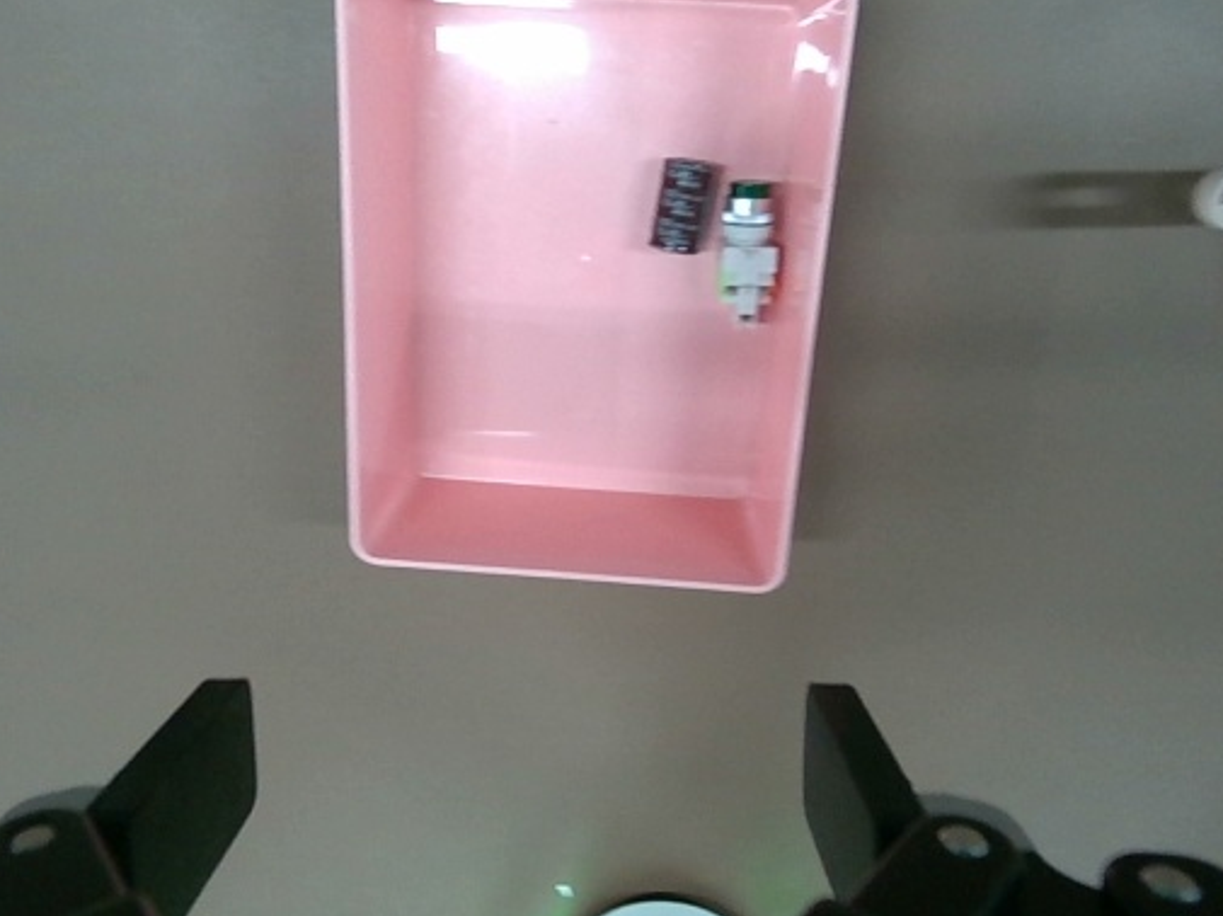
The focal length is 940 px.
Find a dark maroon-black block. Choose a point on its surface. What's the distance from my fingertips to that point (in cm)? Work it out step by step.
Where the fingertips would meet: pixel (529, 738), depth ≈ 16.4 cm
Dark maroon-black block: pixel (684, 204), depth ≈ 54.6 cm
Forward = object depth - fingertip depth = 54.6 - 16.4 = 38.2 cm
Right of the fingertips ≈ 6.6 cm
Down from the fingertips ≈ -16.6 cm
Total distance = √(forward² + right² + down²) = √(38.2² + 6.6² + (-16.6)²) = 42.2 cm
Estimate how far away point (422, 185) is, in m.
0.567
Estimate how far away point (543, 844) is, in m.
0.703
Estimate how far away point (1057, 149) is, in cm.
54.0
